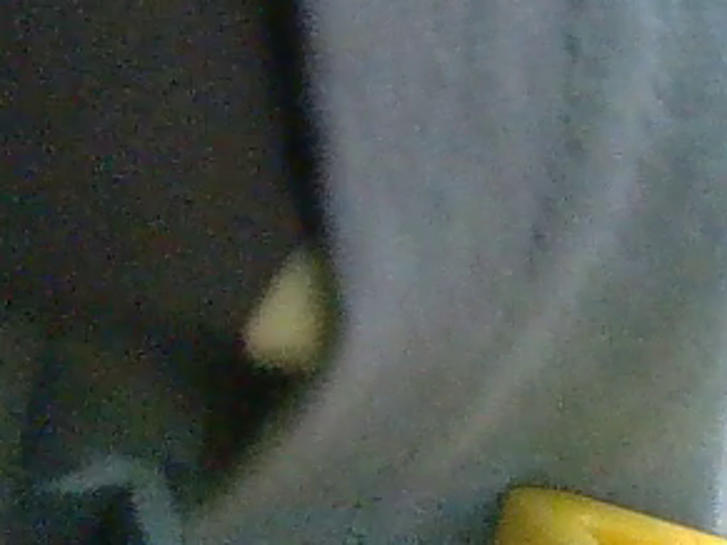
> Is the point at x=688, y=453 more than 0.05 m from where the picture was taken? Answer yes or no.
Yes
> Is the point at x=453, y=168 more than 0.1 m from where the picture was taken? Answer yes or no.
No
> Is the point at x=415, y=316 more than 0.03 m from where the picture was taken? Answer yes or no.
Yes
> Is the point at x=513, y=131 more than 0.09 m from where the picture was taken? Answer yes or no.
No
